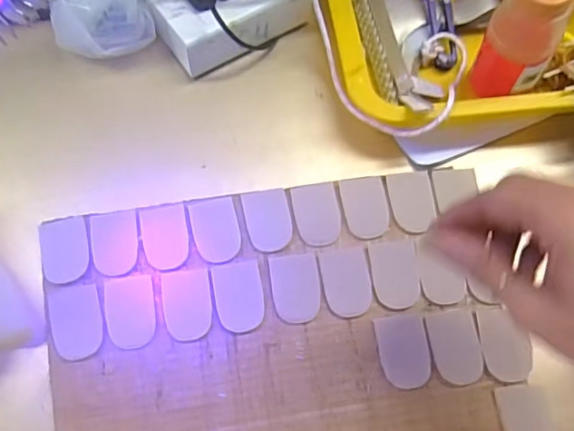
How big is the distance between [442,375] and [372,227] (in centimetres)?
11.0

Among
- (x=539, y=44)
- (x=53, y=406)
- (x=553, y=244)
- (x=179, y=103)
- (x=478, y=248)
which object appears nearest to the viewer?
(x=553, y=244)

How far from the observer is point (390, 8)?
1.486 ft

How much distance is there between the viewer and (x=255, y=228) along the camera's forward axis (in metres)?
0.375

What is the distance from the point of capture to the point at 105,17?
39.6 centimetres

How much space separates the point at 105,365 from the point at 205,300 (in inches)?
3.00

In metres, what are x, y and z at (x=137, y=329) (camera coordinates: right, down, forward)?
(-0.101, 0.077, 0.346)

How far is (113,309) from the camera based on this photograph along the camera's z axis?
13.71 inches

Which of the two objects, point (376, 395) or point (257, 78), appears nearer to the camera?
point (376, 395)

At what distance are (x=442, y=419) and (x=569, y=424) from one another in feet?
0.266

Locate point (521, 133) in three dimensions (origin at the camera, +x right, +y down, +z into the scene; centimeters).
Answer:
(18.2, -6.3, 41.5)

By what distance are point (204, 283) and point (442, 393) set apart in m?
0.173

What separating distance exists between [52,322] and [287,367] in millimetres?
159

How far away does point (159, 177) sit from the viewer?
399 millimetres

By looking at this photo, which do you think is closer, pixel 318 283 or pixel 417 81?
pixel 318 283

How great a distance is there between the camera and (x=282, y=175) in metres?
0.400

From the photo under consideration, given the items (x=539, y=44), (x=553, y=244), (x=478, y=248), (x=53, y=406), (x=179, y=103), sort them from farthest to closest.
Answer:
(x=179, y=103), (x=539, y=44), (x=53, y=406), (x=478, y=248), (x=553, y=244)

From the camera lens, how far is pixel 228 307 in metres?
0.353

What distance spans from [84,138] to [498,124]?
1.064 feet

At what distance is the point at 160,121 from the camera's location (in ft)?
1.378

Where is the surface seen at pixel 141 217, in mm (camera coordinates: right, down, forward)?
(-105, 1, 372)

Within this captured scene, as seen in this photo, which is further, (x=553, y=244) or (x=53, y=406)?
(x=53, y=406)

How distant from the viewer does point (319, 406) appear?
0.336 m
